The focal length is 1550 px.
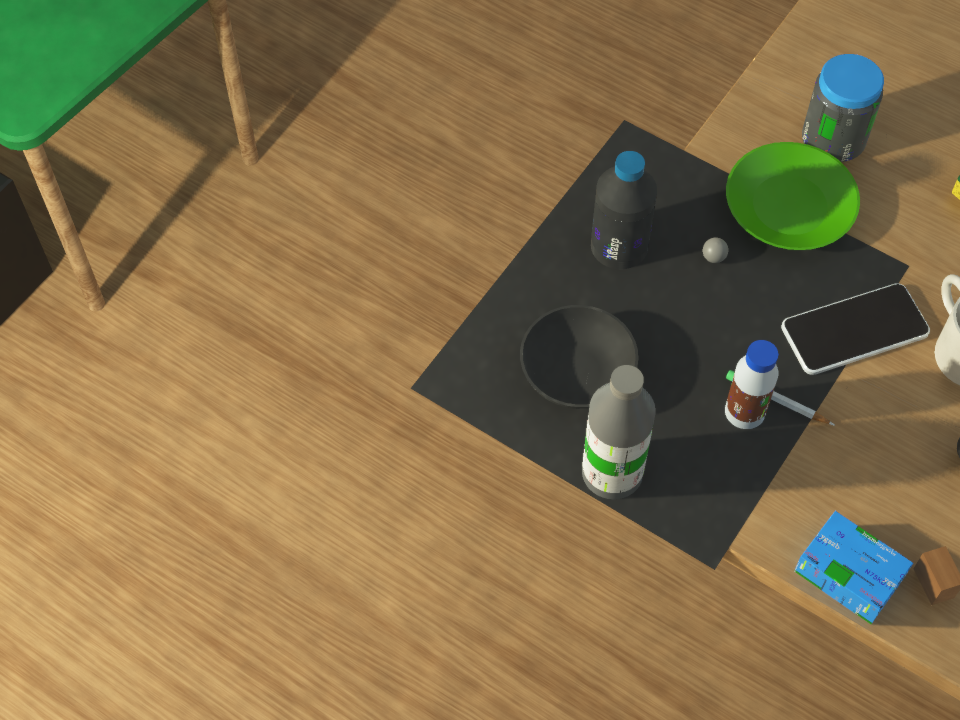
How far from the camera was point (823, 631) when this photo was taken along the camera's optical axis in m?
2.28

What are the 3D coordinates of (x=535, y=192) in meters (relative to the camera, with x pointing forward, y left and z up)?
(2.680, -0.096, 0.290)

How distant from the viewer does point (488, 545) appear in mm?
2348

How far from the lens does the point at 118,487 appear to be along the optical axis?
2400mm

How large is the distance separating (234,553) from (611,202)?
1.00 m

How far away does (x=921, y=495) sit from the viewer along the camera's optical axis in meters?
1.57

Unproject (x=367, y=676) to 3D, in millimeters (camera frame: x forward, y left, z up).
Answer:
(2246, 163, -459)

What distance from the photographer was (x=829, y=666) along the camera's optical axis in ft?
7.38

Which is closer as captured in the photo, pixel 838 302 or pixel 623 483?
pixel 623 483

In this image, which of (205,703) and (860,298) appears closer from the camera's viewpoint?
(860,298)

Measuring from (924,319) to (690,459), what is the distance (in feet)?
1.01

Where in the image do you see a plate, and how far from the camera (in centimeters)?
(793, 195), 175.2 centimeters

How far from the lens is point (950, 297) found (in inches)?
65.13

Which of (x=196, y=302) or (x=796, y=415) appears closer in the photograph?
(x=796, y=415)

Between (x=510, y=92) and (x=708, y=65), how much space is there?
1.202ft

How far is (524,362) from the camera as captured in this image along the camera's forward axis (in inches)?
63.52

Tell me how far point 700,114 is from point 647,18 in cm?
24.2

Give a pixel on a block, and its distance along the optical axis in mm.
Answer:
(938,575), 1484 mm

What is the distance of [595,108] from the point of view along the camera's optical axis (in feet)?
9.10
